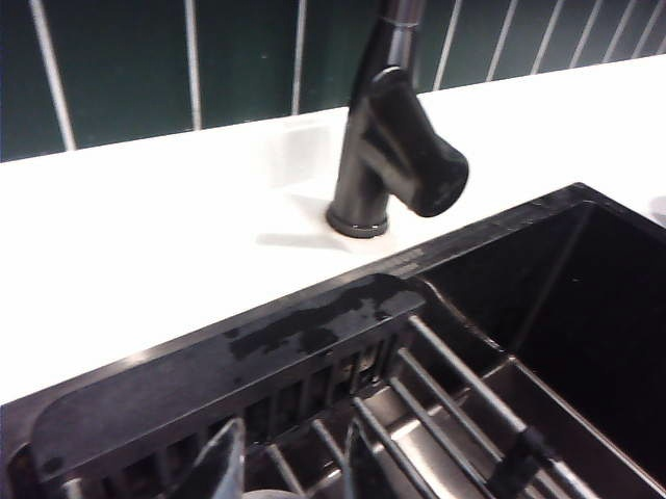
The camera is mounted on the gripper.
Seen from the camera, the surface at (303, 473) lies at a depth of 0.287 meters.
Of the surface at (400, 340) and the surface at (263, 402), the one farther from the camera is the surface at (400, 340).
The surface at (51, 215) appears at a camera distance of 0.285 meters.
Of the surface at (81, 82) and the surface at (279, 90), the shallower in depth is the surface at (81, 82).
